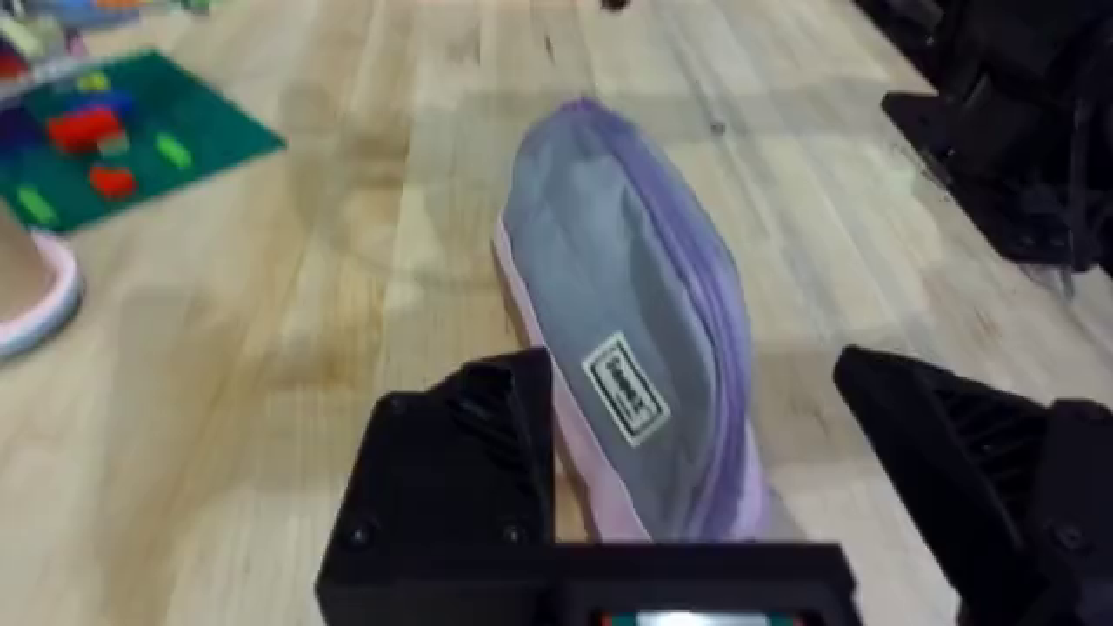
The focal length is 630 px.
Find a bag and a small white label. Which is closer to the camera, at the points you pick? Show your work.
Bag: at (613, 253), depth ≈ 25.0 cm
Small white label: at (635, 406), depth ≈ 22.5 cm
Comparison: 22.5 < 25.0
Closer: small white label
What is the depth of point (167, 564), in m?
0.23
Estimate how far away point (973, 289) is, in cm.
38.4
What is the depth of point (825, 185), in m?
0.44
